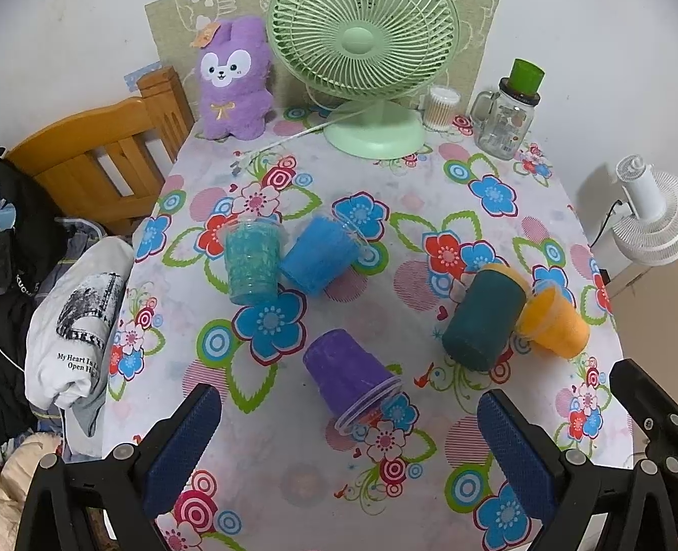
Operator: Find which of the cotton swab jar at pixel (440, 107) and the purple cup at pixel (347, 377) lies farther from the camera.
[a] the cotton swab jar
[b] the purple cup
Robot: [a]
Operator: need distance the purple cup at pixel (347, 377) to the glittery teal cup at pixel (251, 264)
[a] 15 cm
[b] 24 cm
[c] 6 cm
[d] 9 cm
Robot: [a]
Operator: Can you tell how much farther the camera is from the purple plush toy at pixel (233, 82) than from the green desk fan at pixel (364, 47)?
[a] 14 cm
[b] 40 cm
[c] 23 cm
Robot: [a]
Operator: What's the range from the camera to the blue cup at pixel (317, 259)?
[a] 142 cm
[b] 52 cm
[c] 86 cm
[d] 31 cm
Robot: [d]
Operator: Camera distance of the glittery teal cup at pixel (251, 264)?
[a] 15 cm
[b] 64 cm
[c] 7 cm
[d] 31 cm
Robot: [d]
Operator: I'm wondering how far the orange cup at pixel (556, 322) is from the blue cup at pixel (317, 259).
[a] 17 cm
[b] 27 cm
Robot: [b]
